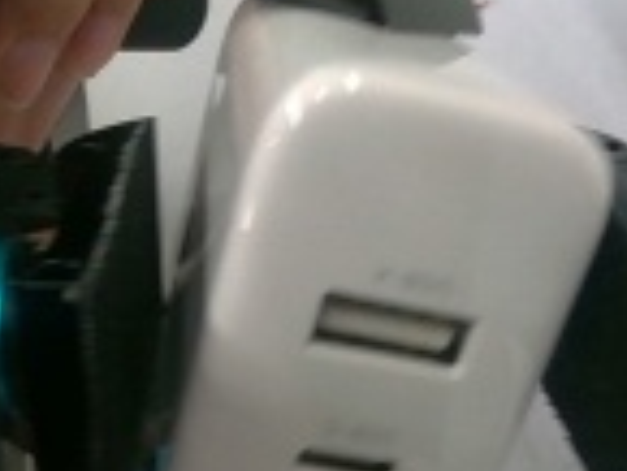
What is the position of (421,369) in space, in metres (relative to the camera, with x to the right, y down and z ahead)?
(0.010, 0.013, 0.092)

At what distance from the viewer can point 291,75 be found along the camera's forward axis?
9.2 centimetres

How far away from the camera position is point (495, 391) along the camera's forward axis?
0.098 metres

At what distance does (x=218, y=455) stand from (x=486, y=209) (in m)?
0.040

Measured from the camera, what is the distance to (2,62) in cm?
16.8

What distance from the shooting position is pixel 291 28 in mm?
101

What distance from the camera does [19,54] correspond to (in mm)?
169

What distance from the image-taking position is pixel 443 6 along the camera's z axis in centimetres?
10.3

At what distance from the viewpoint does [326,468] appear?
105 millimetres

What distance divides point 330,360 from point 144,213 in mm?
27

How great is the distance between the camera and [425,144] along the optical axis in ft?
0.285

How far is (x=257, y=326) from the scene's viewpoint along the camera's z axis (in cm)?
8.7

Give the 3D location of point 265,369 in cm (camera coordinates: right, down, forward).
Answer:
(-0.5, 1.3, 9.0)

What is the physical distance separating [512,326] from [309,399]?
22 mm

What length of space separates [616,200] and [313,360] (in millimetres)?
37

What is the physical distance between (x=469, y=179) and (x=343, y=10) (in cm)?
2.6

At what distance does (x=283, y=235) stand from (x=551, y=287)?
2.6 centimetres

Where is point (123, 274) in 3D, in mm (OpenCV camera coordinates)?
(-19, 4, 92)
